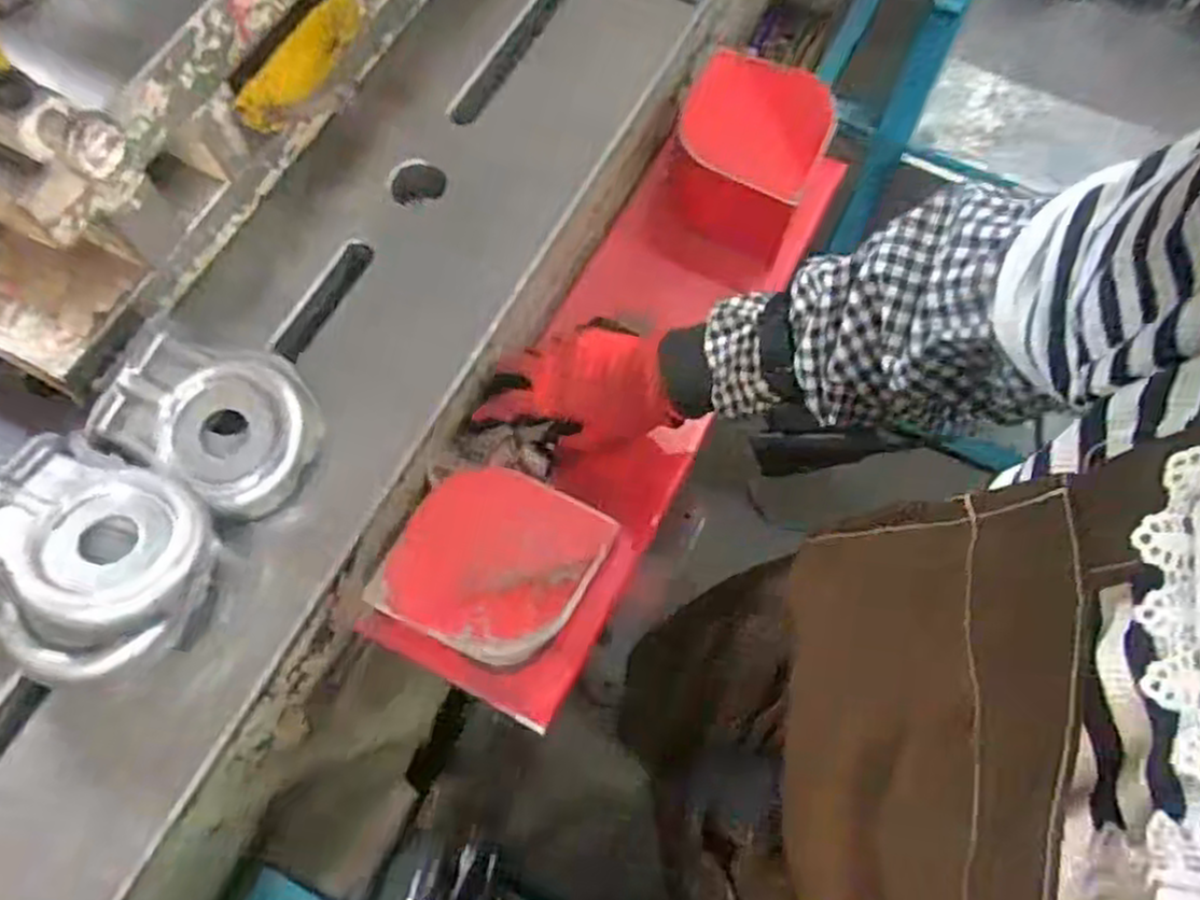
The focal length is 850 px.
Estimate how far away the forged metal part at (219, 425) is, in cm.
54.8
